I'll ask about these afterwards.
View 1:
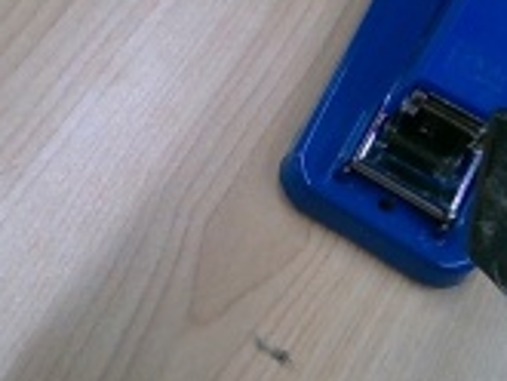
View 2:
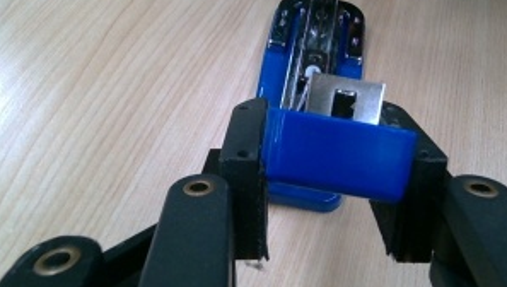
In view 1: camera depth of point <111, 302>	6.0 inches
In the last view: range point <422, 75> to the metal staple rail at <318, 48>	2.8 inches
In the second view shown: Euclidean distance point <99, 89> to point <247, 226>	6.9 inches
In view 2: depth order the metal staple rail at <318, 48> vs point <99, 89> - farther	Point <99, 89>
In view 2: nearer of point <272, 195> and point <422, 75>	Point <272, 195>
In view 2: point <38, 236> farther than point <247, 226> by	4.0 inches
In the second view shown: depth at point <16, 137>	8.2 inches
